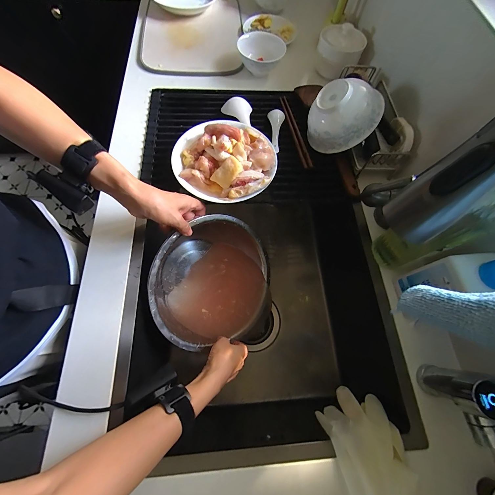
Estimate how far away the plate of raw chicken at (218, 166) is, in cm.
44.1
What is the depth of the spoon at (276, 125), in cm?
51.5
